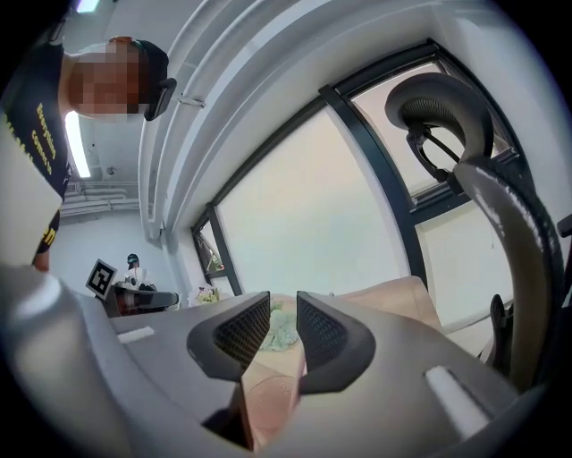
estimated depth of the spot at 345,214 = 766 millimetres
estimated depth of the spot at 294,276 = 1039 millimetres
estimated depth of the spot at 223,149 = 863 millimetres
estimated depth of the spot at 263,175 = 1087 millimetres
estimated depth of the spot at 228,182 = 1288 millimetres
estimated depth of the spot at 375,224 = 674 millimetres
